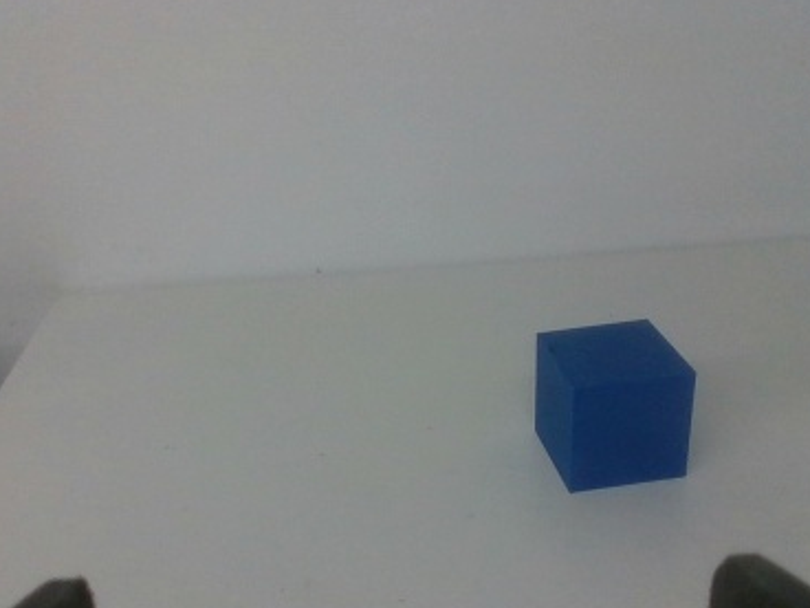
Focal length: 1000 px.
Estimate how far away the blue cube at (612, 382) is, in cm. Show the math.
Physical size ≈ 6.8 cm
Edge pixels: (605, 324), (625, 484)
Size in the image = √((625 − 605)² + (484 − 324)²) = 161 px
Distance = focal length × physical size ÷ size in the image = 1000 × 6.8 ÷ 161 = 42.2 cm
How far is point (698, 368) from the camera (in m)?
0.502
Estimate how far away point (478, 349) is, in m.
0.538
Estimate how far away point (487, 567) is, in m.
0.379
